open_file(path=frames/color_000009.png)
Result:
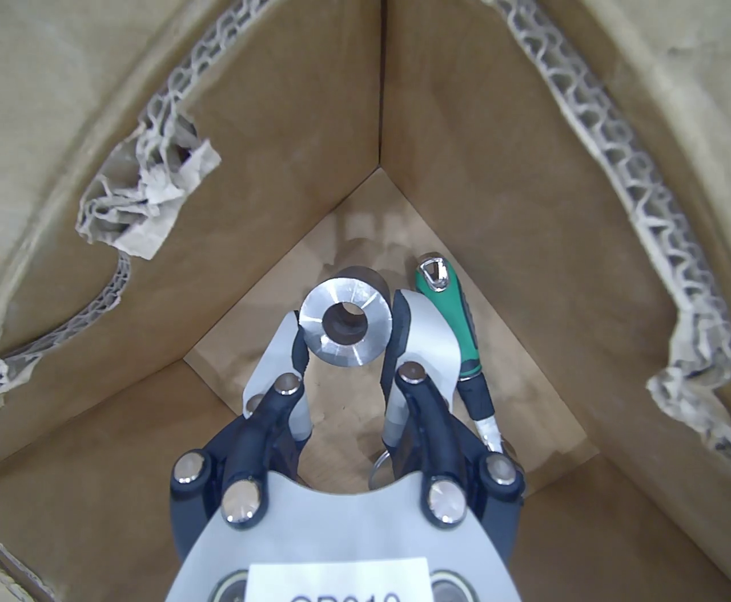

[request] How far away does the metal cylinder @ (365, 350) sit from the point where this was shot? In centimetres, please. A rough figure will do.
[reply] about 11 cm
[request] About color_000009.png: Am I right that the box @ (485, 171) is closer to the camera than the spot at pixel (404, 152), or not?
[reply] yes
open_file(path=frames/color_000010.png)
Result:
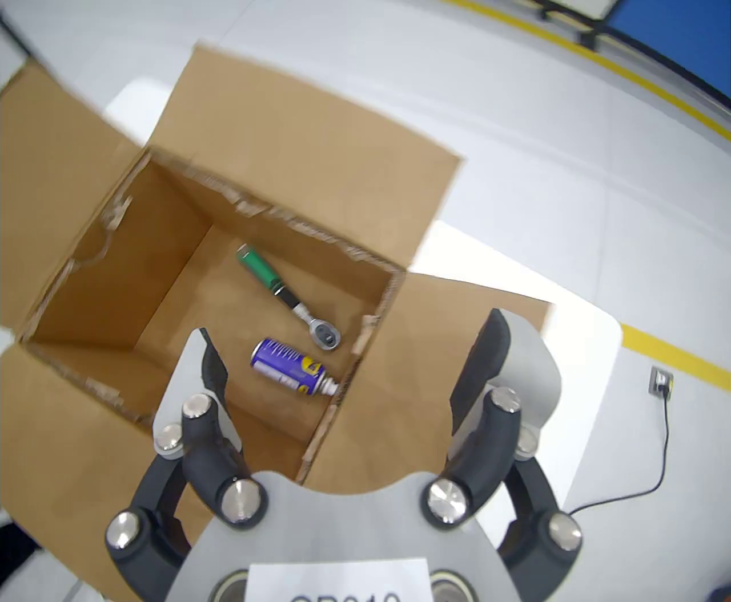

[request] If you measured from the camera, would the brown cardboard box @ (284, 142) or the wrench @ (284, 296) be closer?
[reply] the brown cardboard box
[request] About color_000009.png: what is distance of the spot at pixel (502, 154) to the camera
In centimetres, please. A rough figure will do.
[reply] about 7 cm
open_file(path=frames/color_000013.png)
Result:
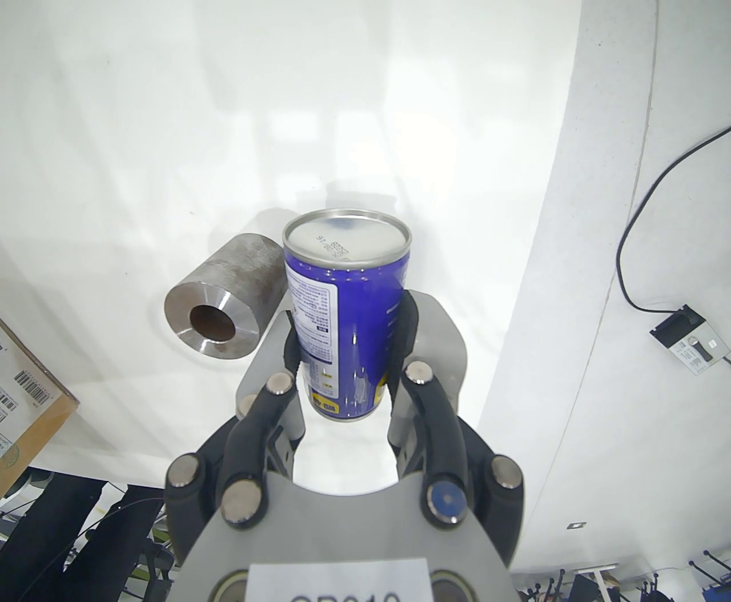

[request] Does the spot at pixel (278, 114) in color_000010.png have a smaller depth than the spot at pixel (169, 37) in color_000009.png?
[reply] no
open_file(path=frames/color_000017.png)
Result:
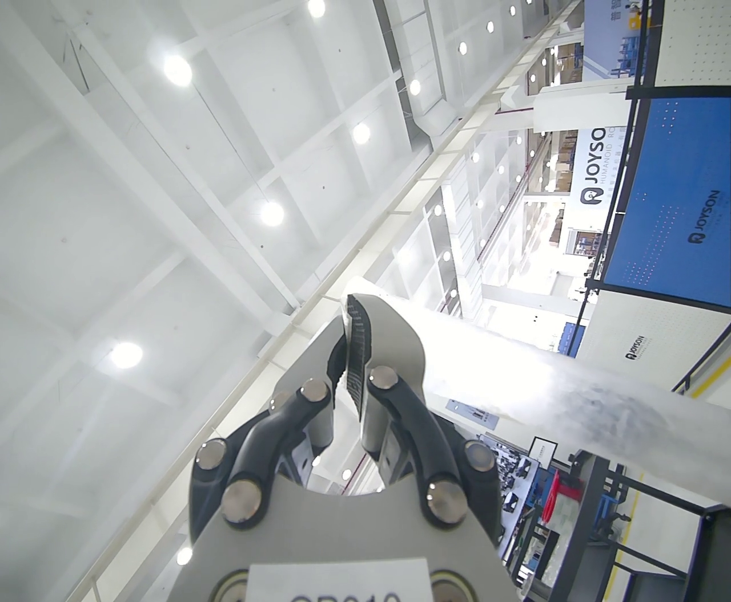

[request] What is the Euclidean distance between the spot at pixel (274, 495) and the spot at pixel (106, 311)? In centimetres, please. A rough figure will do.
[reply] about 331 cm
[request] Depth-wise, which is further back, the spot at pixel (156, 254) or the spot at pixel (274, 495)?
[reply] the spot at pixel (156, 254)
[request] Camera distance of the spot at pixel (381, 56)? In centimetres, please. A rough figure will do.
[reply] about 339 cm
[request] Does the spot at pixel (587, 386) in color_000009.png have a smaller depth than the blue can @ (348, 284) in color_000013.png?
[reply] no
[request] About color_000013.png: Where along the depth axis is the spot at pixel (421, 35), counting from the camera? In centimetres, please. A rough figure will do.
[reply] about 9 cm
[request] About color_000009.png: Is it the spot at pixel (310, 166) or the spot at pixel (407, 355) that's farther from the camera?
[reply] the spot at pixel (310, 166)
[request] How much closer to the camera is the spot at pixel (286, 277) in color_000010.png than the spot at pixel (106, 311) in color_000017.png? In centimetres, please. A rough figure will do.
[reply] 207 cm
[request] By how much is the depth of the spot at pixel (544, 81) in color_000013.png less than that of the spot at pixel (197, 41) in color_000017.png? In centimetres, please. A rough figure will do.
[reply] 222 cm
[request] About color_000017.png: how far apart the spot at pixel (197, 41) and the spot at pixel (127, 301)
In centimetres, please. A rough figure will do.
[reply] about 250 cm
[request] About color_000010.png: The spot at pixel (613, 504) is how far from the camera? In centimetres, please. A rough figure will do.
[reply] about 90 cm
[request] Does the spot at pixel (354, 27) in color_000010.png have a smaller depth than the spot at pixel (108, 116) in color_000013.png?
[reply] no
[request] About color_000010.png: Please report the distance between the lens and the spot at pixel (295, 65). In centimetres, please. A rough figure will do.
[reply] about 129 cm
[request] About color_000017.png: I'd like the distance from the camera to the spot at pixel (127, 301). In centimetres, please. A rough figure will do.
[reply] about 253 cm
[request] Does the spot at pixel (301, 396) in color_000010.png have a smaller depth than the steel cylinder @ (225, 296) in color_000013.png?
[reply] no
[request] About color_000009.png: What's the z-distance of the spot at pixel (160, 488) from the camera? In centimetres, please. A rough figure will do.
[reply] about 16 cm
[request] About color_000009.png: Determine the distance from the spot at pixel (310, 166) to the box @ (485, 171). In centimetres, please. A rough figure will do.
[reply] about 7 cm
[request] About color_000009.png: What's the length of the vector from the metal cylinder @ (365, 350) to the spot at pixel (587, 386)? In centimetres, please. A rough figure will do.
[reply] about 12 cm
